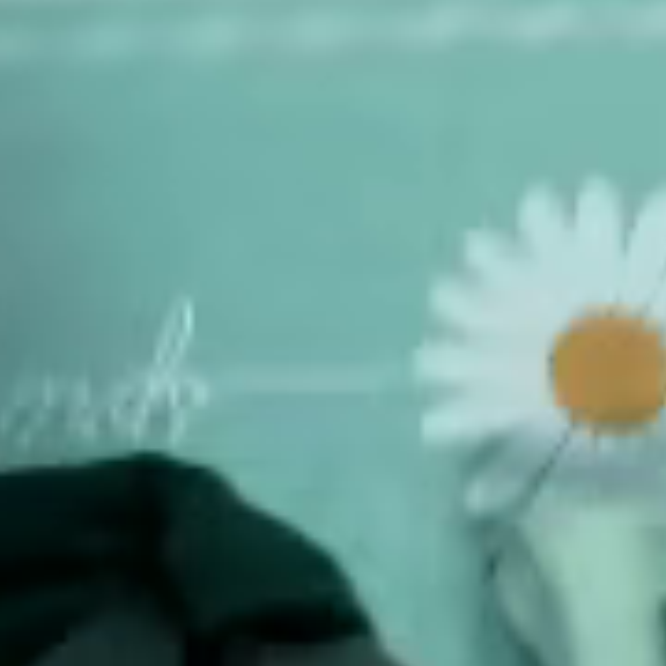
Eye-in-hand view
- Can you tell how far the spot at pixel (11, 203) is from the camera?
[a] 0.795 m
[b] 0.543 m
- b
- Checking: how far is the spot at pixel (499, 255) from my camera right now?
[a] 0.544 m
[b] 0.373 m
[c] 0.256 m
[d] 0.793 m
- a
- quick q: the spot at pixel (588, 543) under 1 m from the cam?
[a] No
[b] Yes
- b
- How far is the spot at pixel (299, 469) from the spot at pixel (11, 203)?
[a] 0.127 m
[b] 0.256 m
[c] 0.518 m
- a
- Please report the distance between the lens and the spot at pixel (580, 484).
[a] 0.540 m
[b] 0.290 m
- a
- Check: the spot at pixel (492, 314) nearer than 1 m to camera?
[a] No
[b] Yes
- b
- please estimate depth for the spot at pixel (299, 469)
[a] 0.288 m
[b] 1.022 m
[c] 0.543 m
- c
